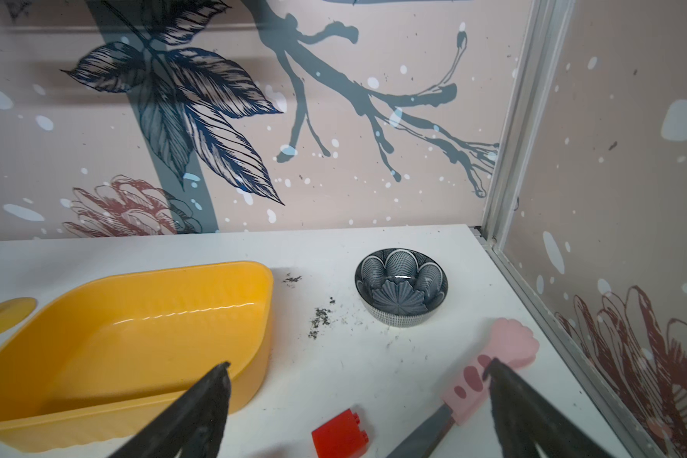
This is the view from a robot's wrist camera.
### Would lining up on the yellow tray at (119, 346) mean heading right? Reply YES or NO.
NO

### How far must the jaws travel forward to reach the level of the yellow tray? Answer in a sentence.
In the gripper's forward direction, the gap from the tips to the yellow tray measures 15.8 cm.

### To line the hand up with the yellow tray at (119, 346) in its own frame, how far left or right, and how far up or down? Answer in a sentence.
In the tool frame, pointing the fingers straight at the yellow tray at (119, 346) calls for a shift of 28.4 cm left and 16.9 cm down.

